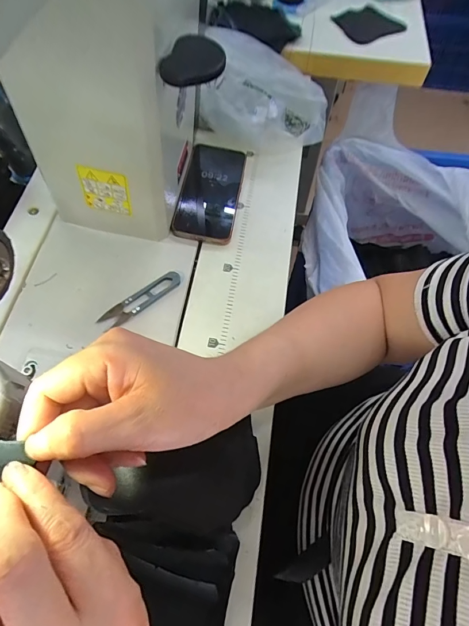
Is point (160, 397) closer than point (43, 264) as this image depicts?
Yes

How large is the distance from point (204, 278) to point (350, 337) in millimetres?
196

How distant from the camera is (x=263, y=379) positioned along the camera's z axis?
228mm

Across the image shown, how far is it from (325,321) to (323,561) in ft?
0.821

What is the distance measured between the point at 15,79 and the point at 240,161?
12.02 inches

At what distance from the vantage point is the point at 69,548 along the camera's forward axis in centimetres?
14.4

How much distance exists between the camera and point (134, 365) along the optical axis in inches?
7.24

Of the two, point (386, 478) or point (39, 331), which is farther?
point (39, 331)

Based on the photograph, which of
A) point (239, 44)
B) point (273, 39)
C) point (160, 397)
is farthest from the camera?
point (273, 39)

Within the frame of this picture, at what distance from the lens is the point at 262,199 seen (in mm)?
493

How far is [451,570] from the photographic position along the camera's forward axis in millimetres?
179

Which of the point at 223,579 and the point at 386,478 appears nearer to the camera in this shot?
the point at 386,478

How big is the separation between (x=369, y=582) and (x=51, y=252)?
16.65 inches

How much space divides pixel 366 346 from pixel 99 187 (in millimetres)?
305

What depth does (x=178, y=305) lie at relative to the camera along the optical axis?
1.362 ft

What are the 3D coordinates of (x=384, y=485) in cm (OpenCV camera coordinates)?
(9.3, 10.7, 22.2)

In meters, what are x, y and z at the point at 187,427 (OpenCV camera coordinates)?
(-0.025, 0.061, 0.189)

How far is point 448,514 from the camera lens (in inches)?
7.49

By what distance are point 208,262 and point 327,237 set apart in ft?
0.976

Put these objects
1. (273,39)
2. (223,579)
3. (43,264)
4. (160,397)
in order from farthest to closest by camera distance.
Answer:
(273,39)
(43,264)
(223,579)
(160,397)

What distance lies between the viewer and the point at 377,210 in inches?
34.98

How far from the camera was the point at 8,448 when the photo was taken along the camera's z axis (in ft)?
0.573

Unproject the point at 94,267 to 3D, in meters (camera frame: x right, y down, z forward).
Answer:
(-0.162, -0.053, 0.416)
